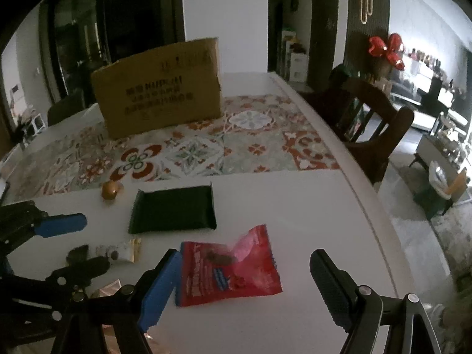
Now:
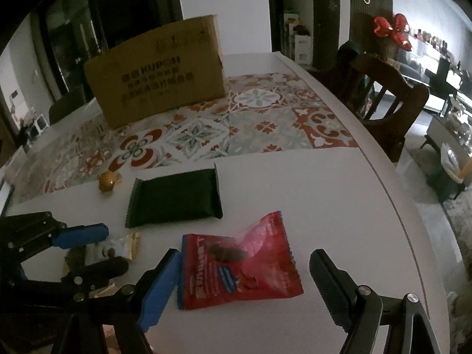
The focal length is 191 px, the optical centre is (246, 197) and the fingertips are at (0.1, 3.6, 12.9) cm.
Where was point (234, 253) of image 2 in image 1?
[226, 258]
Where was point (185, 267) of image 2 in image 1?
[182, 269]
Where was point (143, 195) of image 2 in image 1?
[145, 206]
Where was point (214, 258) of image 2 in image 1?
[209, 262]
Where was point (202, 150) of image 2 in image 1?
[198, 168]
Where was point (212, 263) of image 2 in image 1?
[207, 266]
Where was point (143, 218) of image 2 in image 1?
[144, 226]
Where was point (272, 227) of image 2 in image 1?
[258, 237]
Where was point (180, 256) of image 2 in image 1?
[179, 257]
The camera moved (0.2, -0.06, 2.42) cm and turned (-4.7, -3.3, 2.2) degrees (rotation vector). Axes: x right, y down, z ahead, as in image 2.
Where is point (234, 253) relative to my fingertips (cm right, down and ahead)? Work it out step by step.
In image 1: (226, 258)
Lens distortion: too large to triangulate
Estimated depth ≈ 11.1 cm
Right of the camera = (x − centre x) × depth / focal length = (234 − 246) × 11.1 / 191 = -0.7 cm
Down from the camera = (y − centre y) × depth / focal length = (253 − 197) × 11.1 / 191 = 3.3 cm
From the fingertips = (right, down, depth) − fingertips = (-0.7, 3.3, 11.1) − (0.1, 3.6, 12.9) = (-0.8, -0.3, -1.8) cm
Is that point where the fingertips would close? yes
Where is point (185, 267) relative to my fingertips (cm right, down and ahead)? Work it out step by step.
In image 1: (182, 269)
Lens distortion: too large to triangulate
Estimated depth ≈ 12.1 cm
Right of the camera ≈ -4.3 cm
Down from the camera ≈ 4.8 cm
From the fingertips = (right, down, depth) − fingertips = (-4.3, 4.8, 12.1) − (0.1, 3.6, 12.9) = (-4.4, 1.2, -0.8) cm
Is that point where the fingertips would close? maybe
